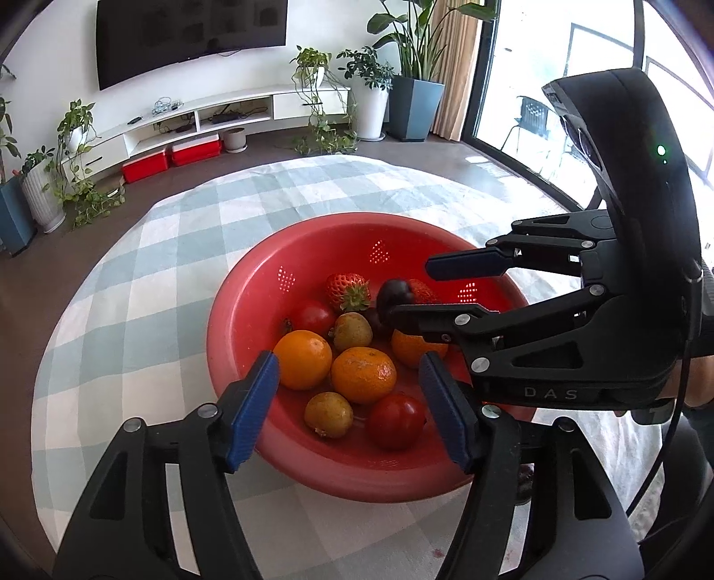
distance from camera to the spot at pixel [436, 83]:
1.64 m
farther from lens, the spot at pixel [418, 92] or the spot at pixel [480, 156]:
the spot at pixel [480, 156]
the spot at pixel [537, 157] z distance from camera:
1.84 m
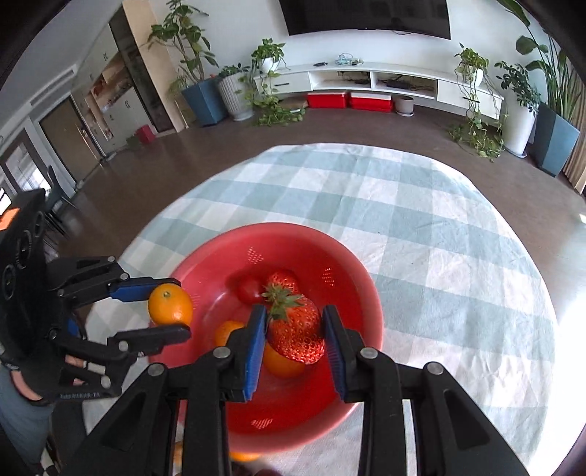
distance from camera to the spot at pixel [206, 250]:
0.21 m
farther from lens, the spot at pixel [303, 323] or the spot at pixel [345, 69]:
the spot at pixel [345, 69]
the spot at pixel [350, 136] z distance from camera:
1.32 m
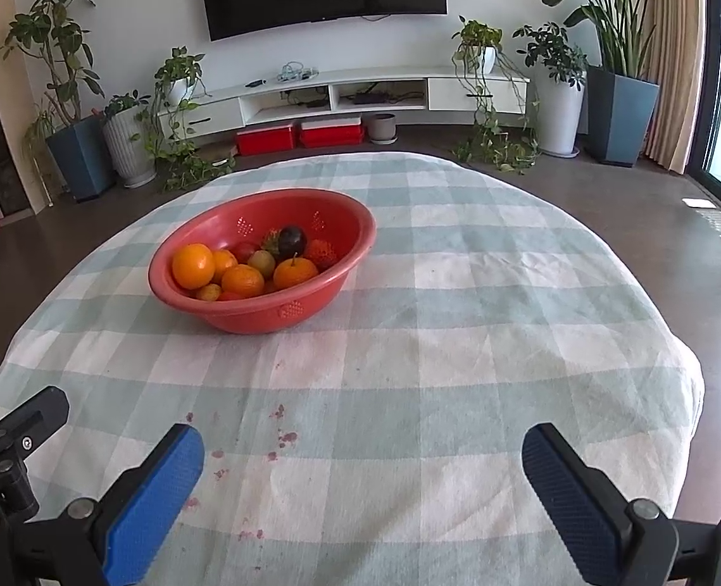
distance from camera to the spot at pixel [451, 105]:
1.78 m
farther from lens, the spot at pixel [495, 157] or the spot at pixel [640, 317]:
the spot at pixel [495, 157]
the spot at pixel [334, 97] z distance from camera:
1.90 m
